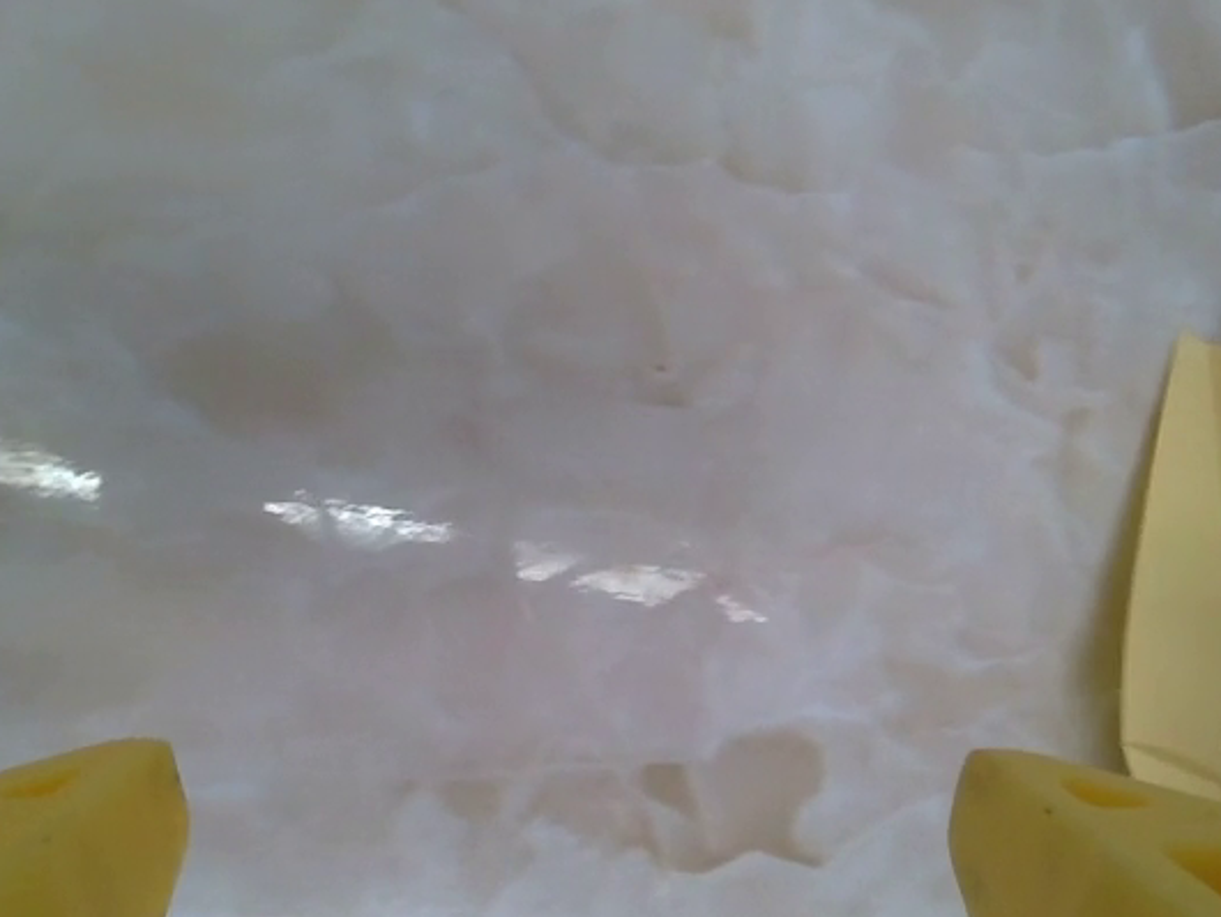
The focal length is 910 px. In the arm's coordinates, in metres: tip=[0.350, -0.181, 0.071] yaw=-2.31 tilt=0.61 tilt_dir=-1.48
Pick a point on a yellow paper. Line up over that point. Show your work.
Yellow paper: pixel (1219, 618)
Going straight down, the gripper lands at: (418, 666)
Gap right in the picture ~ 0.194 m
Gap up in the picture ~ -0.005 m, ignoring height (the point only appears above the landing spot because of the viewpoint)
Picture right, in the arm's axes = (cos(yaw), sin(yaw)) = (cos(-2.31), sin(-2.31)) = (-0.674, -0.739)
Picture up, in the arm's axes = (-sin(yaw), cos(yaw)) = (0.739, -0.674)
Move = gap right * picture right + gap up * picture up = 0.194 * (-0.674, -0.739) + (-0.005) * (0.739, -0.674) = (-0.134, -0.140) m
New position = tip + move = (0.350, -0.181) + (-0.134, -0.140) = (0.216, -0.321) m
Distance to move = sqrt((-0.134)**2 + (-0.140)**2) = 0.194 m
Lined up before moving (within 0.02 m)? 0.194 >= 0.02, so no
